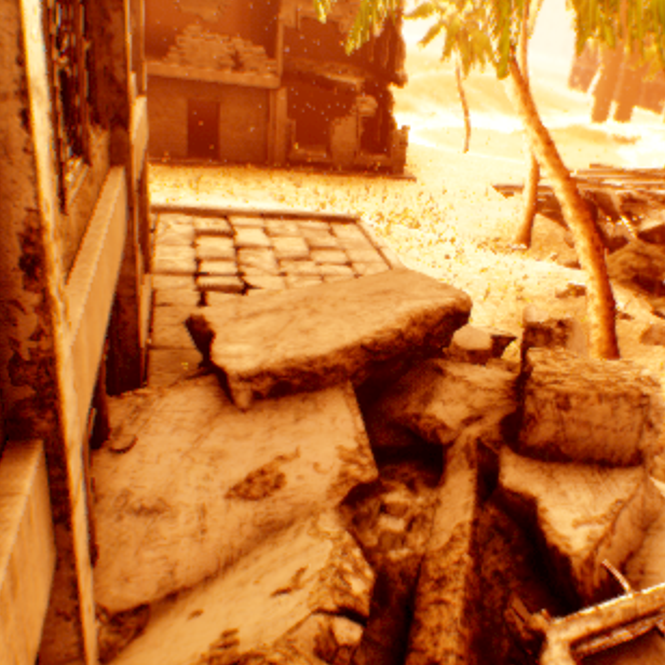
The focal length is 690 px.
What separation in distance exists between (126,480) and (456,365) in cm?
344

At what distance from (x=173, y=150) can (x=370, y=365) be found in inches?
799

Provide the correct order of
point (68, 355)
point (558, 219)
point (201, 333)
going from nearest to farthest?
point (68, 355) → point (201, 333) → point (558, 219)

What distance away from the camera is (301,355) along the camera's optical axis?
711 cm

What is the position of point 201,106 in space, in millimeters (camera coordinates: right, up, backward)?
(-6355, 11551, -36986)

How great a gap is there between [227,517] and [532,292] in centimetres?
1101

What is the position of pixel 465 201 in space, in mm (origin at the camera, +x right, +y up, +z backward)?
(5068, 4880, -25345)

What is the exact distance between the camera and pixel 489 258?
1793 cm

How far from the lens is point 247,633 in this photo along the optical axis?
4284mm

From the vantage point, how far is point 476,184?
28.4 meters

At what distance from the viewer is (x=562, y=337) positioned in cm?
799

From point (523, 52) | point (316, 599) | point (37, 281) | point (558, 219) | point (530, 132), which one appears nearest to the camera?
point (37, 281)

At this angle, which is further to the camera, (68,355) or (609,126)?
(609,126)

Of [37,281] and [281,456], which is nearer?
[37,281]

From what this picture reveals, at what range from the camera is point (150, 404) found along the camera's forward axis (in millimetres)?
7287

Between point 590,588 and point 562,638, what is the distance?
703mm

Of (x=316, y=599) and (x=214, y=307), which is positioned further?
(x=214, y=307)

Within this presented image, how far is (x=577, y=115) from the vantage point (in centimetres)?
6831

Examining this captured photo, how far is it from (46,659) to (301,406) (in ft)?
11.7

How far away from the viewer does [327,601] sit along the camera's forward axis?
417 centimetres

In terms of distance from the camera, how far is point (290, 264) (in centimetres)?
1545

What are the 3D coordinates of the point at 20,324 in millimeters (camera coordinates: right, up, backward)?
(-1177, 29, -2903)

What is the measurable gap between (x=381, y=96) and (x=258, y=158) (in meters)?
7.06
